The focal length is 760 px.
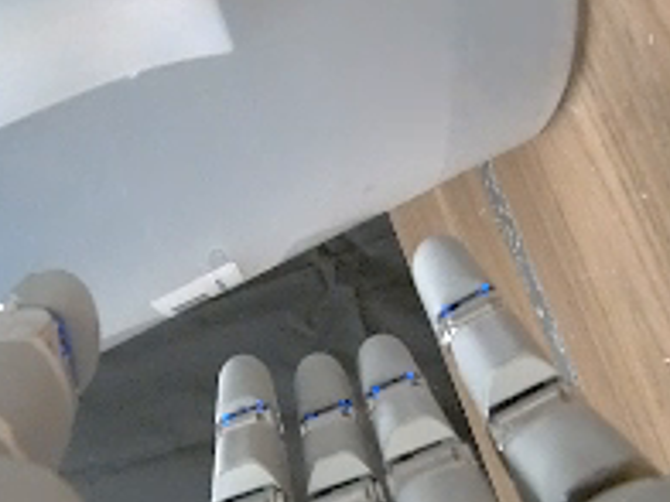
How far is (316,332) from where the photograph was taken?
651 mm

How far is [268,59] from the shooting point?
0.223m

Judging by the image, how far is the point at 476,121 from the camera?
261 mm

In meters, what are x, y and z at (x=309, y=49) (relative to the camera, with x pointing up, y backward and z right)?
(0.050, -0.227, -0.009)

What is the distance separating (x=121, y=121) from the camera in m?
0.212

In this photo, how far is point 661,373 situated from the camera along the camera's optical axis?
0.274 metres

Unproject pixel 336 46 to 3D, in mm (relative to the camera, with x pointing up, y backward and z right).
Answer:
(51, -229, -1)

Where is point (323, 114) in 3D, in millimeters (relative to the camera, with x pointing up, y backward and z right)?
(35, -235, -5)

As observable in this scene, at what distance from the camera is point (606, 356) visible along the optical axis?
1.024 ft

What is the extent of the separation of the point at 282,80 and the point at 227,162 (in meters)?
0.026

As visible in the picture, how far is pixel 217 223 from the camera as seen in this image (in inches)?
9.37

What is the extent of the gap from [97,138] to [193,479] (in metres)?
0.476

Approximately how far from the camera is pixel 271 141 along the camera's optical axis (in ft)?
0.759

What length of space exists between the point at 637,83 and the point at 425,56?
0.195ft

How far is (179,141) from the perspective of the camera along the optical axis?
0.220 m
